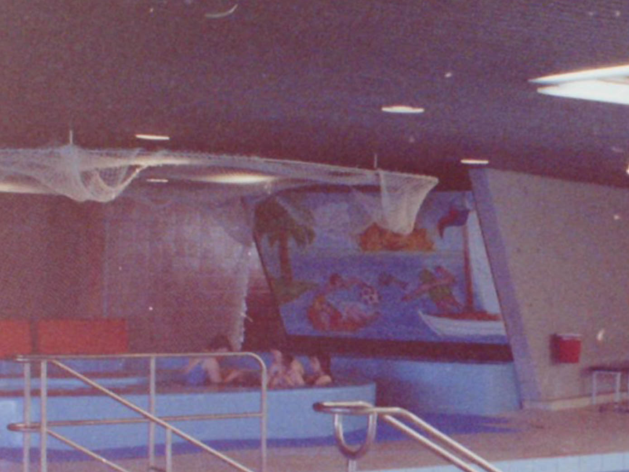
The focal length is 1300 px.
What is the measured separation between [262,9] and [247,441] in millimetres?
6293

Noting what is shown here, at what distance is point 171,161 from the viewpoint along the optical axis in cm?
1056

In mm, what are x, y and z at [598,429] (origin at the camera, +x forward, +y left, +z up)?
(12763, -2845, -1939)

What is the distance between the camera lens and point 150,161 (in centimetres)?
1041

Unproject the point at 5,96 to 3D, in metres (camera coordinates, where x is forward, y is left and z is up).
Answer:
(9.64, 2.10, 0.94)

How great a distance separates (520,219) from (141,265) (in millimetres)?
6052

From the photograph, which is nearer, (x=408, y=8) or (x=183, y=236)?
(x=408, y=8)

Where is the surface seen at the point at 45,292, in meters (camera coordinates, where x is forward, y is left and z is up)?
(18.96, 3.67, -0.82)

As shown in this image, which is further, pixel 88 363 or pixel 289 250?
pixel 289 250

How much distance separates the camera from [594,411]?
14.6m

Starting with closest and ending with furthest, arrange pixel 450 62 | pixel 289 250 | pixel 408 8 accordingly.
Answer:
pixel 408 8
pixel 450 62
pixel 289 250

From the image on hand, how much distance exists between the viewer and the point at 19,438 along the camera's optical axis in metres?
11.4

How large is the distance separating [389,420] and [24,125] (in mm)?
7250

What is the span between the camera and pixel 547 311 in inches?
596

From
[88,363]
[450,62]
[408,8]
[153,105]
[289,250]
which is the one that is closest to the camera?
[408,8]

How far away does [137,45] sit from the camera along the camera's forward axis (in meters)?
7.38

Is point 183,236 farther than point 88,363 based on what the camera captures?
Yes

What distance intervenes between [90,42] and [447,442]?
3122 millimetres

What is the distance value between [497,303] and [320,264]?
2674 mm

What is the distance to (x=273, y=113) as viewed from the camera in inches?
408

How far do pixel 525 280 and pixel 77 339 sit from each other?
566cm

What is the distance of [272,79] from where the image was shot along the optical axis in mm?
8519

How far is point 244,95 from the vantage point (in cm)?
934
